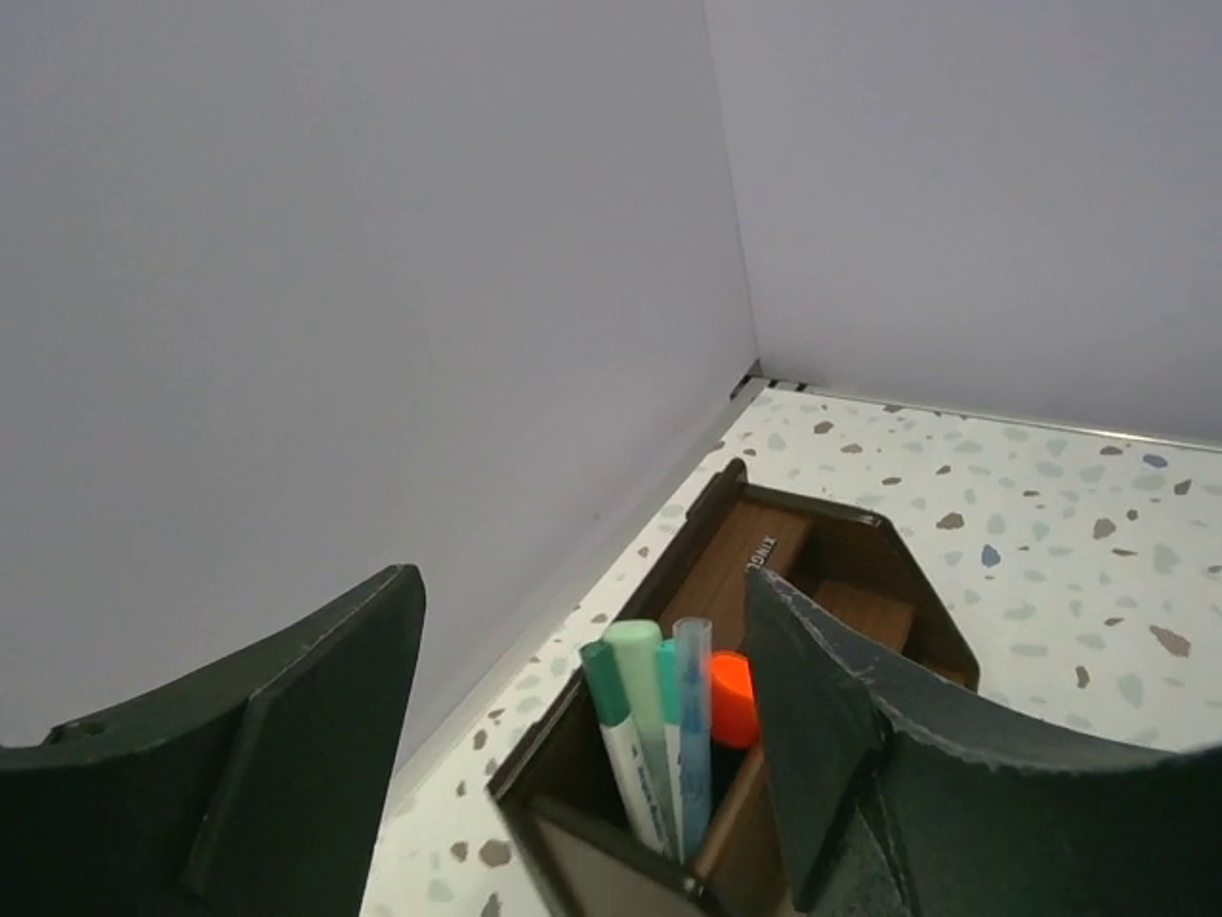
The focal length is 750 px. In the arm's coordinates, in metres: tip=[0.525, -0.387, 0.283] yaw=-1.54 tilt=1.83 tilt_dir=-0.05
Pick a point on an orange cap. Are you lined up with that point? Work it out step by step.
Orange cap: at (732, 698)
Spot straight below the gripper: below the picture
Gap right in the picture: about 0.017 m
Gap up in the picture: about 0.065 m
Picture right, in the arm's axes = (cos(yaw), sin(yaw)) = (cos(-1.54), sin(-1.54)) = (0.031, -1.000)
Picture up, in the arm's axes = (-sin(yaw), cos(yaw)) = (1.000, 0.031)
Move = gap right * picture right + gap up * picture up = 0.017 * (0.031, -1.000) + 0.065 * (1.000, 0.031) = (0.066, -0.015) m
New position = tip + move = (0.525, -0.387) + (0.066, -0.015) = (0.591, -0.402) m
Length of the move = sqrt(0.066^2 + (-0.015)^2) = 0.068 m
Lined up (within 0.02 m)? 0.068 >= 0.02, so no
